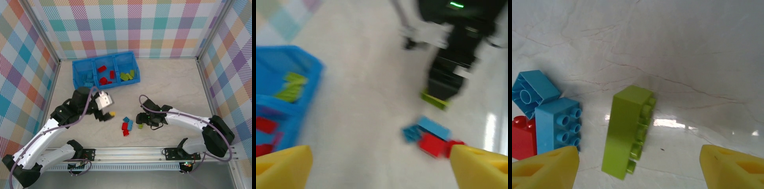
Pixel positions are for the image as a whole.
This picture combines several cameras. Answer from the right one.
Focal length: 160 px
(1) The light blue brick at (559,124) - right of the hand or not?
Solution: no
(2) How should I move — left/right, up/down — so the gripper aims at the lime green brick at (628,132)?
Solution: left by 7 millimeters and up by 7 millimeters
(3) Estimate the distance between the camera and the light blue brick at (559,124).
Solution: 124 millimeters
(4) Depth of the lime green brick at (628,132) from the viewer?
Solution: 100 millimeters
